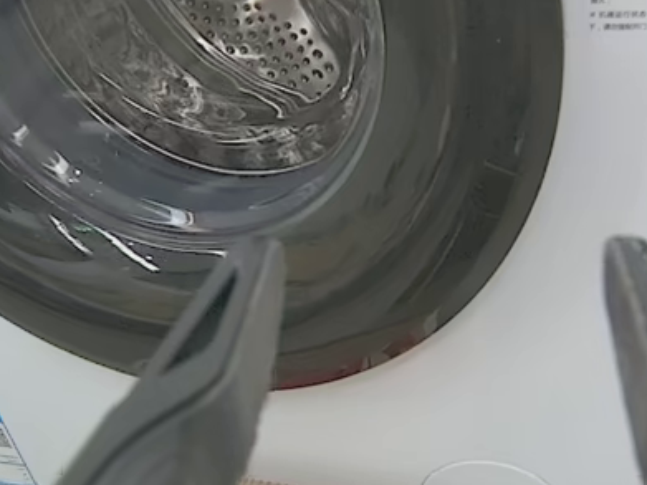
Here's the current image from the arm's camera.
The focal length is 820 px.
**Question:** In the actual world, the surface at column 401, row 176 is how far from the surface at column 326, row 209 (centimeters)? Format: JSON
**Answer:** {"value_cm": 6.6}

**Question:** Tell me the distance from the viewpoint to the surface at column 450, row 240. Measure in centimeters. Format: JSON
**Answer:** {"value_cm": 46.0}

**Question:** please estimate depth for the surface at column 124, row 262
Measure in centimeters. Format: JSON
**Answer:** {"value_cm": 58.4}

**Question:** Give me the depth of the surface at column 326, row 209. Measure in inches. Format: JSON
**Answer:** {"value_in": 20.2}

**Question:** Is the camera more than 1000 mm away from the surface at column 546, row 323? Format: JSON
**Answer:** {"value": false}

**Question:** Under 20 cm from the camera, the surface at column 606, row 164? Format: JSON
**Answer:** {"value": false}

